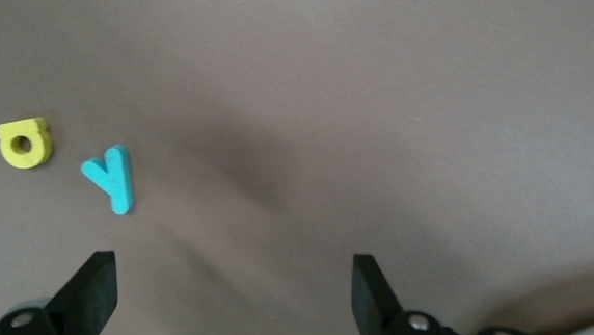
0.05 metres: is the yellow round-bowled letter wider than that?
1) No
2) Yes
1) No
